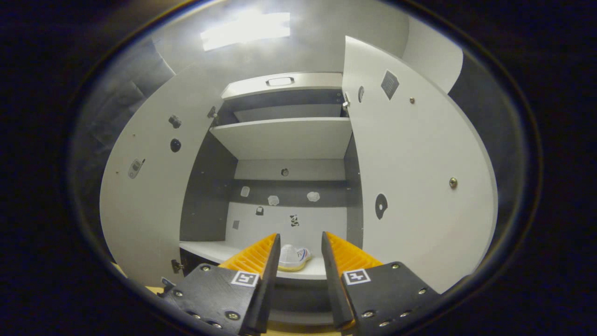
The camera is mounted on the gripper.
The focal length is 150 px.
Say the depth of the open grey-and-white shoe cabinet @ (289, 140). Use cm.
52.8 cm.

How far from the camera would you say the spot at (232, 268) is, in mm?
67 mm.

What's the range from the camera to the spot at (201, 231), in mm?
400 mm.

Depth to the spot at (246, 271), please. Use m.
0.068 m.

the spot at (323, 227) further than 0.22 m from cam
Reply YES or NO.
YES.

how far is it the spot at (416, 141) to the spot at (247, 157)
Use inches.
26.1 in.

